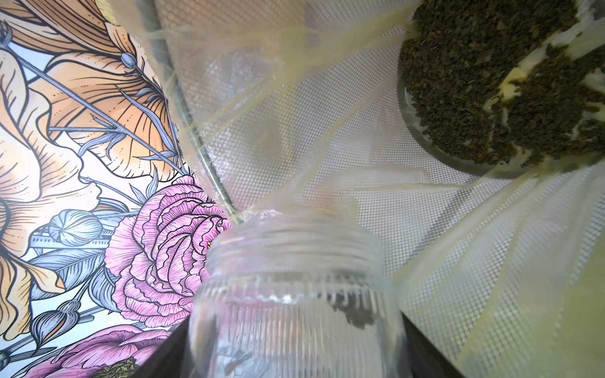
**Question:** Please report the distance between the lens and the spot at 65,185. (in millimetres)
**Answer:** In this image, the depth of the spot at 65,185 is roughly 264 millimetres.

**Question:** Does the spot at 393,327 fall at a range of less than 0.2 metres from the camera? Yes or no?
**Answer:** Yes.

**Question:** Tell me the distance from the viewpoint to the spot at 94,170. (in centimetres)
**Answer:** The z-distance from the camera to the spot at 94,170 is 27.6 centimetres.

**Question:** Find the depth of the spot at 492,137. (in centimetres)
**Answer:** Seen from the camera, the spot at 492,137 lies at a depth of 24.1 centimetres.

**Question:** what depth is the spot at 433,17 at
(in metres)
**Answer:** The camera sees the spot at 433,17 at a depth of 0.221 metres.

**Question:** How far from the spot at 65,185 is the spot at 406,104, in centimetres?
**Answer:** The real-world distance between the spot at 406,104 and the spot at 65,185 is approximately 44.9 centimetres.

